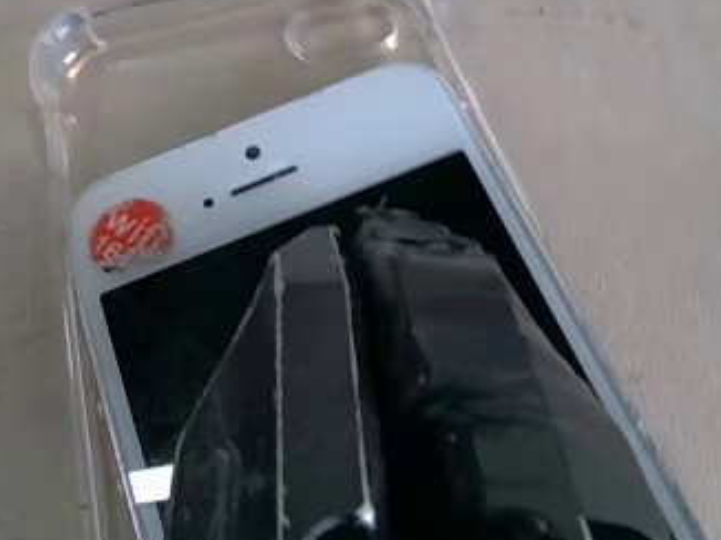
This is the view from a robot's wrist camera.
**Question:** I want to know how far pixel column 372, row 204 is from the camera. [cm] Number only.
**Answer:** 11

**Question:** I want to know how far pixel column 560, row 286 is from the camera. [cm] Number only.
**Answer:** 11

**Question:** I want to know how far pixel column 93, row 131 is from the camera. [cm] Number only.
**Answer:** 12

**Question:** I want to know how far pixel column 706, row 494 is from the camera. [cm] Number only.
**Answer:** 10

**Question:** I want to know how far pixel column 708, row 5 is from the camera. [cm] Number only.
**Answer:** 13

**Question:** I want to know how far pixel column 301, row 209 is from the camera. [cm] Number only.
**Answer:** 11

